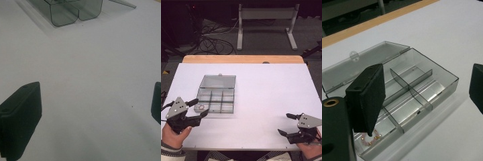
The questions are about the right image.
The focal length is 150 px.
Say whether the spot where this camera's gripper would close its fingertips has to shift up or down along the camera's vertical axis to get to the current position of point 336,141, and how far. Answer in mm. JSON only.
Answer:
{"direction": "down", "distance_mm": 26}

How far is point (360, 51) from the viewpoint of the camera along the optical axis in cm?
39.7

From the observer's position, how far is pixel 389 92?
28.6 cm

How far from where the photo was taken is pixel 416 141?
8.62 inches

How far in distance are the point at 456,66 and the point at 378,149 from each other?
23.3 centimetres

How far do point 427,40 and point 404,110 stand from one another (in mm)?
234

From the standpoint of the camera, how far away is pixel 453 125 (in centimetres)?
22.7

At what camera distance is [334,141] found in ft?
0.178

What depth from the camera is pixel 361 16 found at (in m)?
2.106

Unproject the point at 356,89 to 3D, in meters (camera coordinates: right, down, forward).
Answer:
(-0.024, 0.005, 0.080)

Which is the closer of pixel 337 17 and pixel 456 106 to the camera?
pixel 456 106

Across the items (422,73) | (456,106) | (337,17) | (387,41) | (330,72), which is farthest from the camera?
(337,17)

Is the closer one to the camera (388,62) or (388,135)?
(388,135)

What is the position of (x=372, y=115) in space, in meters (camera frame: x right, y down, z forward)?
(-0.017, 0.021, 0.087)

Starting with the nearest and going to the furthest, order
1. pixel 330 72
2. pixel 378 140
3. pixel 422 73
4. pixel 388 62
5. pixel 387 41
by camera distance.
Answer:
pixel 378 140 → pixel 388 62 → pixel 422 73 → pixel 330 72 → pixel 387 41

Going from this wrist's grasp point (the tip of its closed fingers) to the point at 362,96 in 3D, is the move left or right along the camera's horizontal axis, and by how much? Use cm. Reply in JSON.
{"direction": "left", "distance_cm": 3.6}

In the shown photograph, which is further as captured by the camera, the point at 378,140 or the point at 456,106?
the point at 456,106

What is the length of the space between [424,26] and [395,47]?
14.3 cm

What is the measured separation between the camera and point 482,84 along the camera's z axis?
0.089m

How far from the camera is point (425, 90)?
0.277m

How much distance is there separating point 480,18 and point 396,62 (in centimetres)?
36.6

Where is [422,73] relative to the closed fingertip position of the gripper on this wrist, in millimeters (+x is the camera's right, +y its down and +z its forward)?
(28, -11, 207)

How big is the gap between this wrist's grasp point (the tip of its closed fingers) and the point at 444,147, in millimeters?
150

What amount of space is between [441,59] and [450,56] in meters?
0.025

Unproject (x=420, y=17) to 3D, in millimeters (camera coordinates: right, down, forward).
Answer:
(66, -221, 507)

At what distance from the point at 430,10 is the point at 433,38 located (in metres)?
0.205

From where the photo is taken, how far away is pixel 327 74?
0.342 meters
